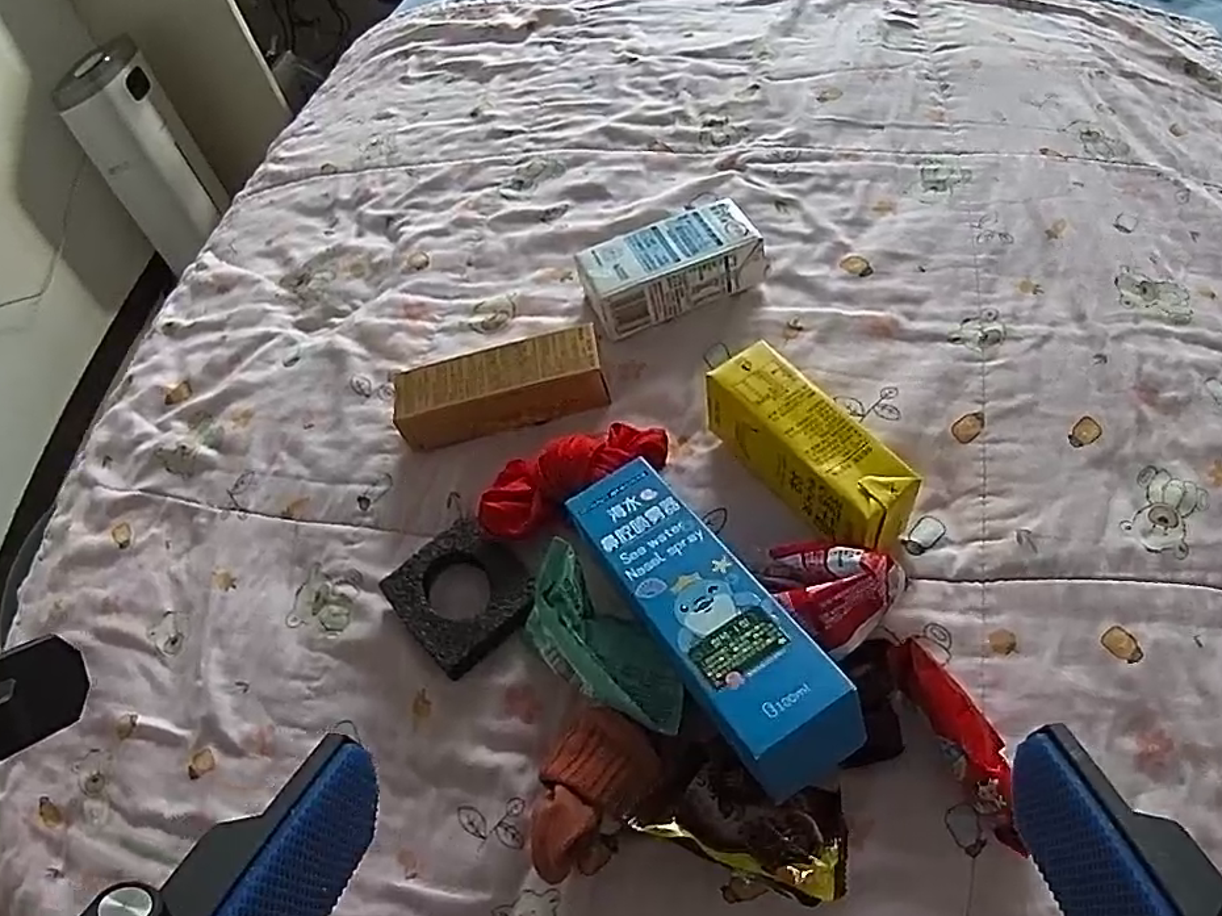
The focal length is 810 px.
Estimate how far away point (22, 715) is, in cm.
10.8
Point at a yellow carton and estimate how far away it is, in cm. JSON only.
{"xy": [808, 443], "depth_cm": 38.8}
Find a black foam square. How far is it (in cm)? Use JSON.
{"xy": [460, 594], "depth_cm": 42.1}
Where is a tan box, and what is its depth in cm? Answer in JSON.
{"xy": [499, 404], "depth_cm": 45.3}
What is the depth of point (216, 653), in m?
0.422
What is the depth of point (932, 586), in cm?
39.7
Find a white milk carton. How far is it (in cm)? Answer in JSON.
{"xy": [673, 270], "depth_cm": 47.4}
